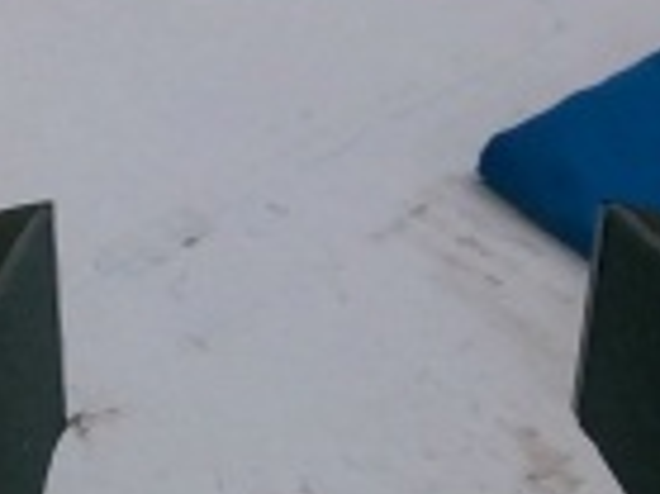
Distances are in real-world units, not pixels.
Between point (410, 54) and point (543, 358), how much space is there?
0.536 feet

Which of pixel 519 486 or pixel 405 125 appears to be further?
pixel 405 125

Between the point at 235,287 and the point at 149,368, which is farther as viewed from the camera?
the point at 235,287

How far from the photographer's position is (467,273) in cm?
31.6

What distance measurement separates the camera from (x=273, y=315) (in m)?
0.290

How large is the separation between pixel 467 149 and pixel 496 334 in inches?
3.60

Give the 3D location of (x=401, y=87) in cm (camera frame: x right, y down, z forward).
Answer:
(2.6, -6.0, 39.3)

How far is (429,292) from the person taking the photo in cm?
30.8

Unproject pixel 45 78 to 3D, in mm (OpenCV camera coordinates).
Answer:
(-104, -61, 368)

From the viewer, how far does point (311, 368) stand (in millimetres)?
277

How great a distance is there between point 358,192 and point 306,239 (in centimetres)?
3.1

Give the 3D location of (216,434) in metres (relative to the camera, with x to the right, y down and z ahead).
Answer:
(-0.029, 0.047, 0.255)

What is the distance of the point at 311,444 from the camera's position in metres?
0.258

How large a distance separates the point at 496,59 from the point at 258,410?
0.212m

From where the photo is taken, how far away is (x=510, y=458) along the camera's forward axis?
0.264 metres

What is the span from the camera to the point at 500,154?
34.6 cm

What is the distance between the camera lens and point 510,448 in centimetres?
26.6

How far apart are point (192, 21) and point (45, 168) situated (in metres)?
0.114

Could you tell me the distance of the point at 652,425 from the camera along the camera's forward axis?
0.098 metres

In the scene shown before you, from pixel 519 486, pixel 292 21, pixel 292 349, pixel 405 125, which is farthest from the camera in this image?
pixel 292 21

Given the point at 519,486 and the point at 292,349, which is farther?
the point at 292,349

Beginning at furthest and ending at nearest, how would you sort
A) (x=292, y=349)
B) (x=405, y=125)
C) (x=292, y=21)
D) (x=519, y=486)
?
(x=292, y=21) > (x=405, y=125) > (x=292, y=349) > (x=519, y=486)

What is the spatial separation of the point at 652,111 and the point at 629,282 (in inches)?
11.53
